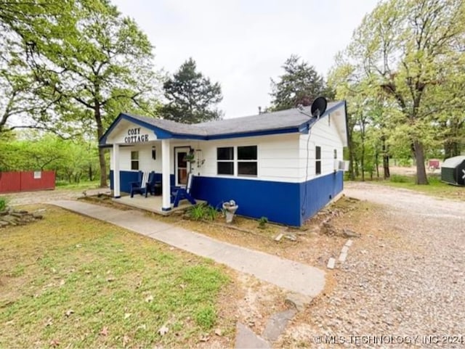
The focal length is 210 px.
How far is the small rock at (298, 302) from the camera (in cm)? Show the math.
Edges: (285, 297), (309, 304)
True size ≈ 32.1 cm
Size in pixels = sqrt((309 - 285)^2 + (304 - 297)^2) = 25 px
Distance from the camera = focal length * true size / size in pixels = 210 * 32.1 / 25 = 269.6 cm
